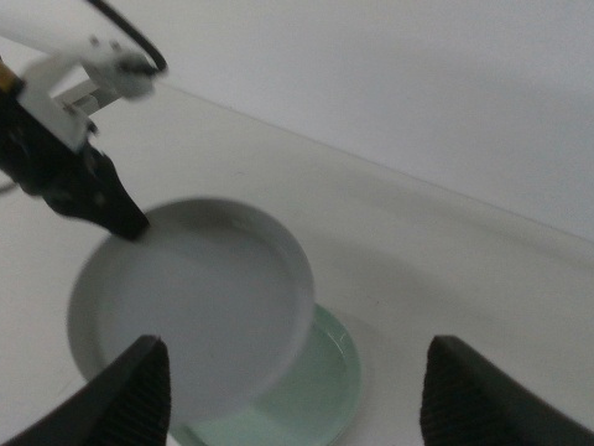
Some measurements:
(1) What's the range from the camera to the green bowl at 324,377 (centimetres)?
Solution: The estimated depth of the green bowl at 324,377 from the camera is 51.2 centimetres.
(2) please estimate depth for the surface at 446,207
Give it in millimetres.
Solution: From the viewpoint of this photo, the surface at 446,207 is 675 millimetres away.
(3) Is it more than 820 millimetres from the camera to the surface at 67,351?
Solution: No.
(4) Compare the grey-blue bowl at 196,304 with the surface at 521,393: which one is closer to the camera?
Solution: In the depth comparison of the grey-blue bowl at 196,304 and the surface at 521,393, the closer one is the surface at 521,393.
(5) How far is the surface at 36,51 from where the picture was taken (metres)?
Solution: In this image, the depth of the surface at 36,51 is roughly 1.000 metres.
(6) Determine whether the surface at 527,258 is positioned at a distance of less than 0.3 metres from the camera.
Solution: No.
